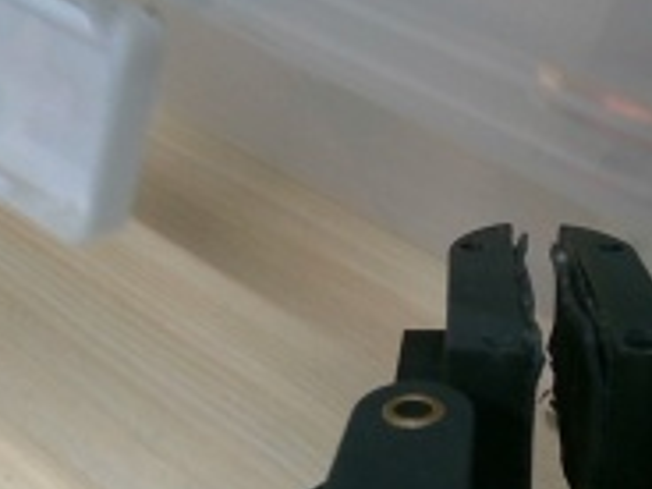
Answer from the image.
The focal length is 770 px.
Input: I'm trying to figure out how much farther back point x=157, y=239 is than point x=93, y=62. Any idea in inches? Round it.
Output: roughly 3 in
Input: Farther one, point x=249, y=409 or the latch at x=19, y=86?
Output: point x=249, y=409
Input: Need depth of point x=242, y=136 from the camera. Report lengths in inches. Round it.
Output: roughly 9 in
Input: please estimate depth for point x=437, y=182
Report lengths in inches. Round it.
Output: roughly 8 in
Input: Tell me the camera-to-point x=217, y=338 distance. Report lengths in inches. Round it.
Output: roughly 9 in
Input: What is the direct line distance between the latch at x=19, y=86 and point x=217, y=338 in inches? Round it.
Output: roughly 3 in
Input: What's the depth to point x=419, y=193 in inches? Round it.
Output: roughly 8 in
